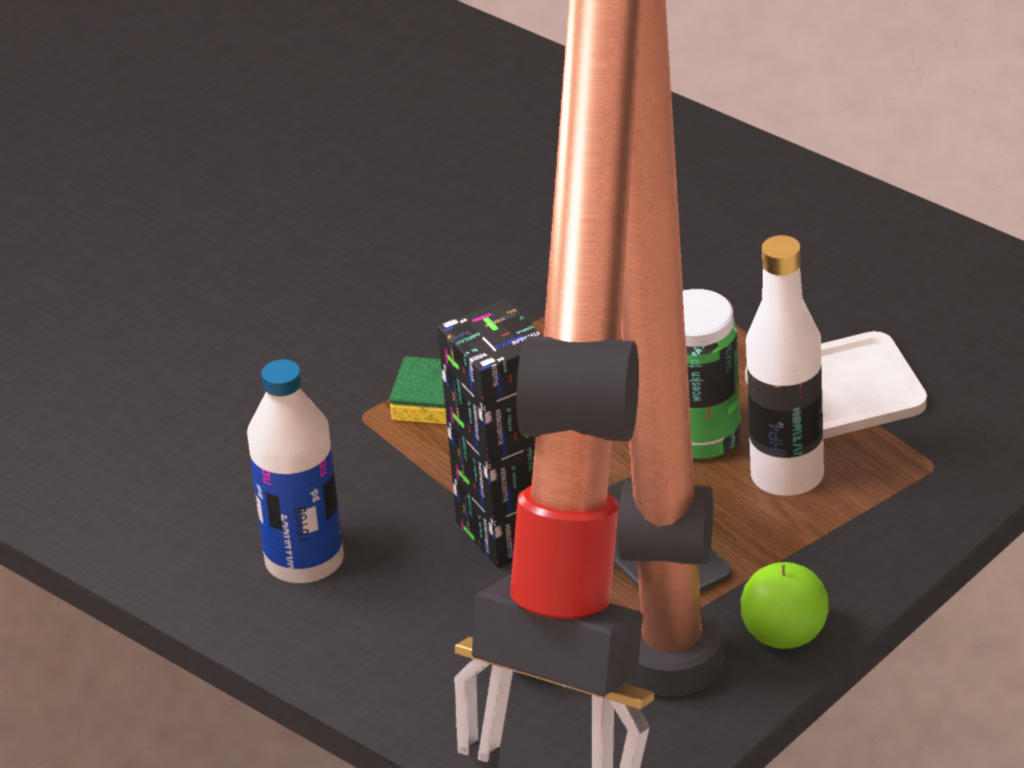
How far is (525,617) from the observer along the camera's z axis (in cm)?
246.3

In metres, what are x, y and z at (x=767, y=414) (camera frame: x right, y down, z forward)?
(0.205, 0.025, 3.264)

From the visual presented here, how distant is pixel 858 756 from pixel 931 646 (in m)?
0.181

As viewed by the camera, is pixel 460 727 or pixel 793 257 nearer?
pixel 460 727

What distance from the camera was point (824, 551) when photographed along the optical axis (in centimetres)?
325.6

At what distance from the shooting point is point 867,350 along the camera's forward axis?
3449mm

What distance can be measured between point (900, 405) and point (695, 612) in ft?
1.179

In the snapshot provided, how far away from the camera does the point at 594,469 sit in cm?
242.4

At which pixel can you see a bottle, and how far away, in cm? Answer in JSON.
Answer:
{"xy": [784, 379], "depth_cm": 323.6}

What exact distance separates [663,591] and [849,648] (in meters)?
0.176

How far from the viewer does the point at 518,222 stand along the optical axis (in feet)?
11.909

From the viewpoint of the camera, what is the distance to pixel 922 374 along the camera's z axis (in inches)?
134.80

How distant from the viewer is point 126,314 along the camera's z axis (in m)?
3.561

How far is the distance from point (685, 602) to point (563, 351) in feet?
2.360

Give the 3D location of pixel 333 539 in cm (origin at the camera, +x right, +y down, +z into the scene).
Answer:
(-14.3, 12.5, 325.8)

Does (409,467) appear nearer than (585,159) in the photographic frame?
No

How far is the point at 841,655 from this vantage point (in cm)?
315.9

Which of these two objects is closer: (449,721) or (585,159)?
(585,159)
